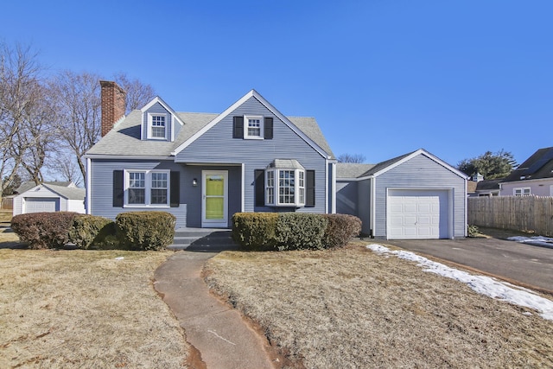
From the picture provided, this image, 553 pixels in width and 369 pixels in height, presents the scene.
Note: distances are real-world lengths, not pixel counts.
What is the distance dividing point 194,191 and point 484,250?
37.2ft

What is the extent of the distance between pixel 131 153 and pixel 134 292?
8049mm

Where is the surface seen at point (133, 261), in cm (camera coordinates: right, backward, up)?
(-385, -777, -207)

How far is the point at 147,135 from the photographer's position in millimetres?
12898

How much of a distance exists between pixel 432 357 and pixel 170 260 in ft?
22.3

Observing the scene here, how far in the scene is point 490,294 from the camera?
17.3ft

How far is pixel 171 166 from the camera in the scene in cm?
1204

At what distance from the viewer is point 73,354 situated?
3.12m

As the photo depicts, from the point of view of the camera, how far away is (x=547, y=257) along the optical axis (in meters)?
9.10

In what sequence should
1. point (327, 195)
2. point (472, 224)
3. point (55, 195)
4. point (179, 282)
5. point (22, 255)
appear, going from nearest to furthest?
point (179, 282), point (22, 255), point (327, 195), point (472, 224), point (55, 195)

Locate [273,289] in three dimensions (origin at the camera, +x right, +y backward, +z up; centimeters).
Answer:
(-6, -549, -199)

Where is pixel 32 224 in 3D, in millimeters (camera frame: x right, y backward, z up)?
(-7685, -9078, -1251)

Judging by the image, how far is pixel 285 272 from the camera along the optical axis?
669 cm

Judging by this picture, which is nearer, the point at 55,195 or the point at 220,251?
the point at 220,251

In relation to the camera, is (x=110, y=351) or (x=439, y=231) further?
(x=439, y=231)

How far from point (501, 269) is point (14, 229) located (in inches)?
566

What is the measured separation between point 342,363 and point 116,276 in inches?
209

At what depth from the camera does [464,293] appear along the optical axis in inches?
209

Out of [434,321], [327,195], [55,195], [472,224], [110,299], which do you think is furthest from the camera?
[55,195]

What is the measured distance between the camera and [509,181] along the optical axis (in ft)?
82.5

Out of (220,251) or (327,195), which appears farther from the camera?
(327,195)

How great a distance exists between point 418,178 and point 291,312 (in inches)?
437

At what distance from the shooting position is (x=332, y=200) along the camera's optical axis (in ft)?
41.7
